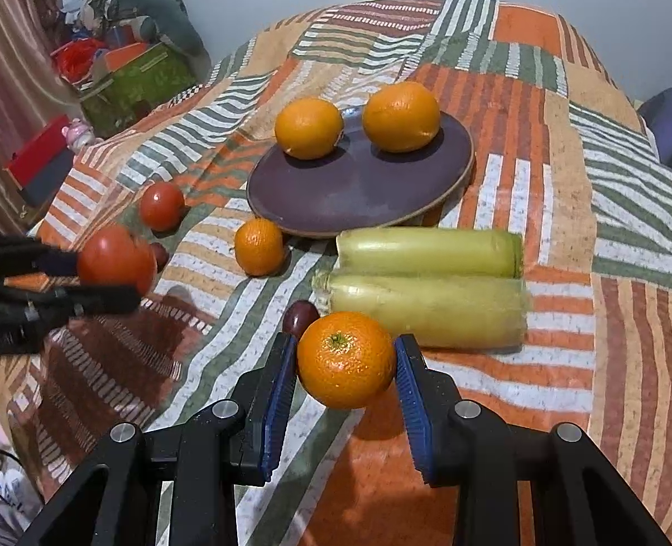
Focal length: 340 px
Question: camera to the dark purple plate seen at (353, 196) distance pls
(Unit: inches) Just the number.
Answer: 10.5

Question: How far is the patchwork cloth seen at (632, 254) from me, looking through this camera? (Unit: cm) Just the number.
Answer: 17.2

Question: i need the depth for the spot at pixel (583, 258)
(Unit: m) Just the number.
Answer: 0.186

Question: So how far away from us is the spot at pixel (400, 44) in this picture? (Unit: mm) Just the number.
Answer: 430

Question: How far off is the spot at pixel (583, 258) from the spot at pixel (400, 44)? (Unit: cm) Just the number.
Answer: 42.0

